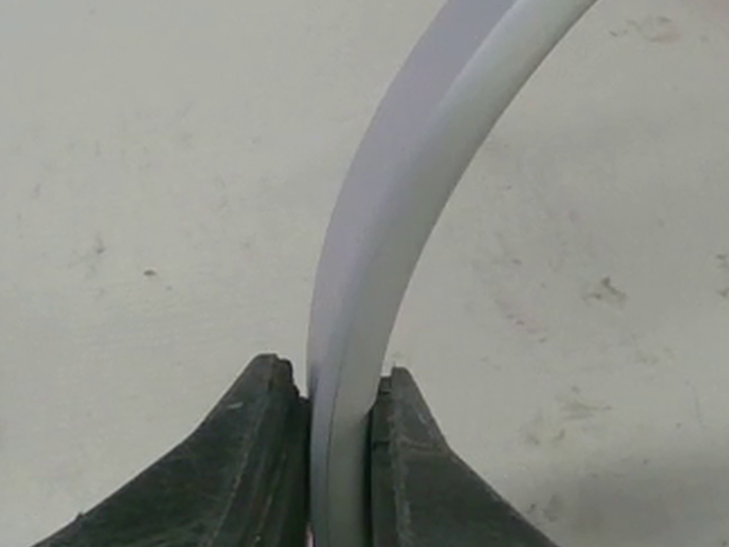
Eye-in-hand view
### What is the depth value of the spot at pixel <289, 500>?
10.0 centimetres.

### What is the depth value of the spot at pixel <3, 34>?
49.7 centimetres.

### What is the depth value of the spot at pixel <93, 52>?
49.6 centimetres.

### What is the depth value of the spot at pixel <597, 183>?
48.1 centimetres.

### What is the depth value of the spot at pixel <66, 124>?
47.8 centimetres.

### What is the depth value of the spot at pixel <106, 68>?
49.3 centimetres.

